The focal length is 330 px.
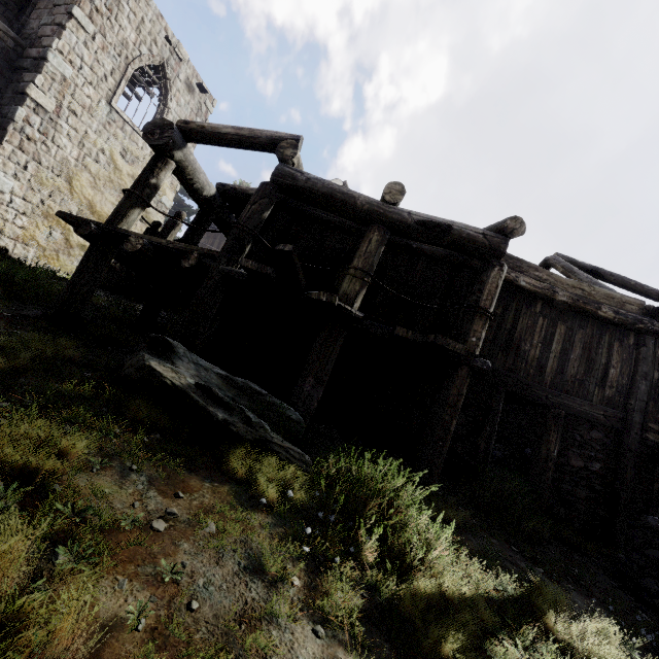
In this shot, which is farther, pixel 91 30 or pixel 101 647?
pixel 91 30

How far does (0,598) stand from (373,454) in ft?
18.6

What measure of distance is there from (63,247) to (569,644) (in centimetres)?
1549

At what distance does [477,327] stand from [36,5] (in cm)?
1694

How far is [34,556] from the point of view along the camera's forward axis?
5.43ft

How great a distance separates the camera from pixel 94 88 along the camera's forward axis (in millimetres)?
11250

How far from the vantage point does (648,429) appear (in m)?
7.68

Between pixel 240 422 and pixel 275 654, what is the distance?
2.44 meters

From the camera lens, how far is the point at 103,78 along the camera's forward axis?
37.6ft

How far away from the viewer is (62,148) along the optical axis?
35.4ft

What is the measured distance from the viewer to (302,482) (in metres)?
3.67

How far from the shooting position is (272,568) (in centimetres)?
249

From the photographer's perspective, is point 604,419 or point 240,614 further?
point 604,419

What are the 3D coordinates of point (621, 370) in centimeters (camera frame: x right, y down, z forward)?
(704, 98, 795)

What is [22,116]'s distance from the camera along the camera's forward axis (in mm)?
9641

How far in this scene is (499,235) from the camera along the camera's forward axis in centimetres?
607

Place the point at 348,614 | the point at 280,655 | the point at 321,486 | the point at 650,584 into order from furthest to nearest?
the point at 650,584 → the point at 321,486 → the point at 348,614 → the point at 280,655

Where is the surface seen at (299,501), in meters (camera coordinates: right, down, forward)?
(-0.31, 1.75, 3.34)

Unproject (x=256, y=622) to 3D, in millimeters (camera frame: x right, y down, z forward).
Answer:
(-452, 1823, 2051)

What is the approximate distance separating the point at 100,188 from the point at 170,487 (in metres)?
13.4

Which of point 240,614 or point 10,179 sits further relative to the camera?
point 10,179

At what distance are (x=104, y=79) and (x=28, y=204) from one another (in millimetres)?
5177

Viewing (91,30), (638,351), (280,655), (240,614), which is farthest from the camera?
(91,30)
